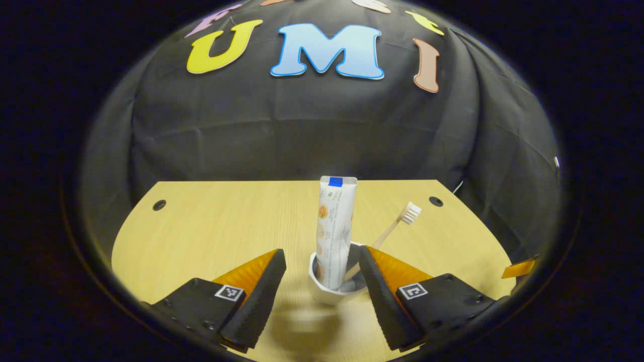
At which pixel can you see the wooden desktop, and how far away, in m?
[211, 226], 0.272 m

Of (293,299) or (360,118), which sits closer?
(293,299)

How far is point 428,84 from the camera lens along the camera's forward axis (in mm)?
443

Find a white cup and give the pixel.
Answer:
[329,291]

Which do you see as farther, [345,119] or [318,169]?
[318,169]

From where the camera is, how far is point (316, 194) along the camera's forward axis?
418 millimetres

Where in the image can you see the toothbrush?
[410,212]

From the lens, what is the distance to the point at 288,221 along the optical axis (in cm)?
32.3

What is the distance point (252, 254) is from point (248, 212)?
122 millimetres

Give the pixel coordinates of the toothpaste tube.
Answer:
[334,221]

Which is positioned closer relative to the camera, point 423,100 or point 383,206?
point 383,206

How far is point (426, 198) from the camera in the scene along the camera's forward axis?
42.5 centimetres

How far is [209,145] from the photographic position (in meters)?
0.48

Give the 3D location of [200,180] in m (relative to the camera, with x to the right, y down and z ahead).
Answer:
(-0.520, -0.012, 0.540)

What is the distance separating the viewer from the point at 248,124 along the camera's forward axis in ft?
1.57

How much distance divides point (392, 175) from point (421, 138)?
23.4 centimetres

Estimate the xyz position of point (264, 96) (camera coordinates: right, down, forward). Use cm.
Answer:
(-19.3, -33.0, 44.0)

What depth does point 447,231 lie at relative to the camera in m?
0.30

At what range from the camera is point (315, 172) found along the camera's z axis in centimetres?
60.5

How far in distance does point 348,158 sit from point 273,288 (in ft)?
1.81

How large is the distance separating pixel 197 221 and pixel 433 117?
3.055 ft
